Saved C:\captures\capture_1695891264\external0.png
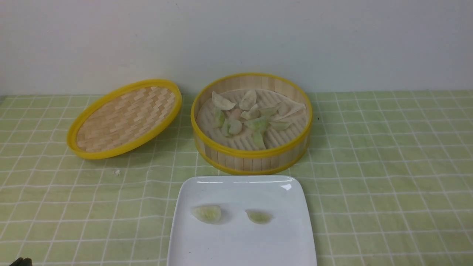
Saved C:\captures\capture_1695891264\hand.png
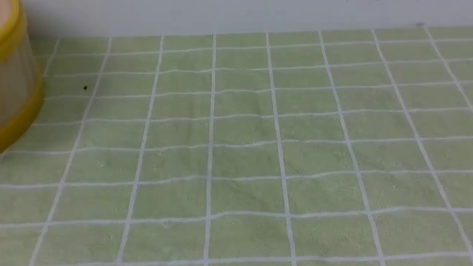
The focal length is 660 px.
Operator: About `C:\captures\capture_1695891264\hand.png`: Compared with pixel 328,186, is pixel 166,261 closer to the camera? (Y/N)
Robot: Y.
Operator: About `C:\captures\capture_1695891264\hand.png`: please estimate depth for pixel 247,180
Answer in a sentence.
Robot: The camera's distance to pixel 247,180 comes out to 422 mm.
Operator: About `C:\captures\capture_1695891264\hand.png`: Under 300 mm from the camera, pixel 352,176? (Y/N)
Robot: N.
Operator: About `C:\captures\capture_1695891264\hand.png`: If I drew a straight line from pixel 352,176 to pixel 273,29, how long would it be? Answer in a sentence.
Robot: distance from pixel 352,176 to pixel 273,29 is roughly 240 mm
